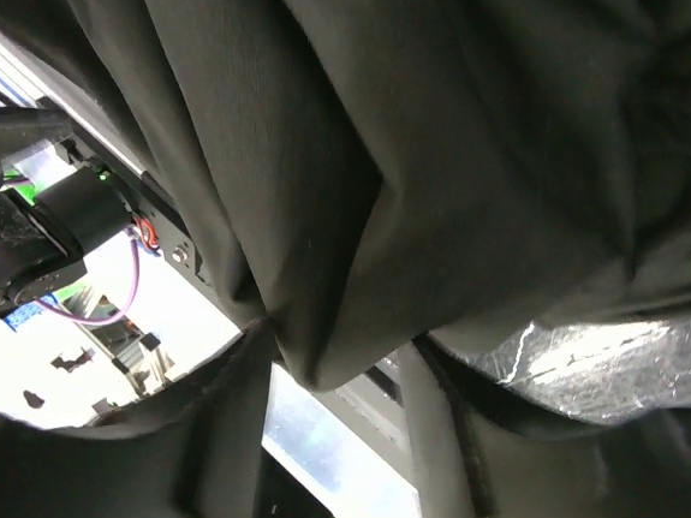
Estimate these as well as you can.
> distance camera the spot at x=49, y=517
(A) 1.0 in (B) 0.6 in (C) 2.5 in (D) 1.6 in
(D)
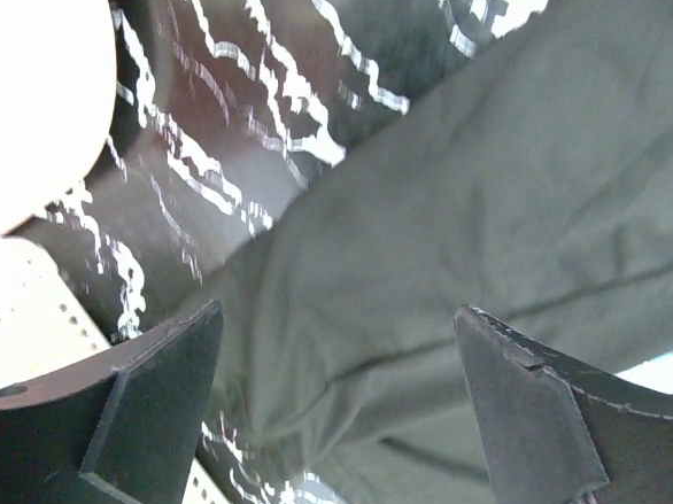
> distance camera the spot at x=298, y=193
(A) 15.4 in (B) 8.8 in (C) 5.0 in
(B)
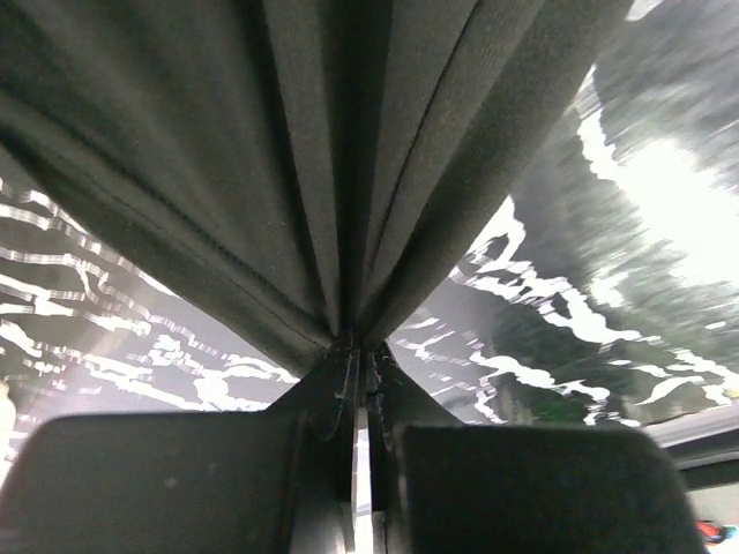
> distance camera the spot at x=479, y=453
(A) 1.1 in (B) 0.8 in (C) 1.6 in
(C)
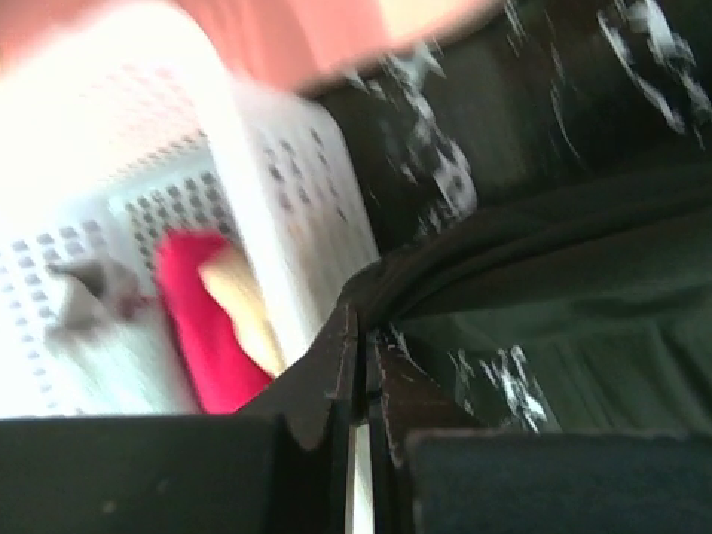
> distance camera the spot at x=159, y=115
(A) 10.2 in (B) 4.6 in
(A)
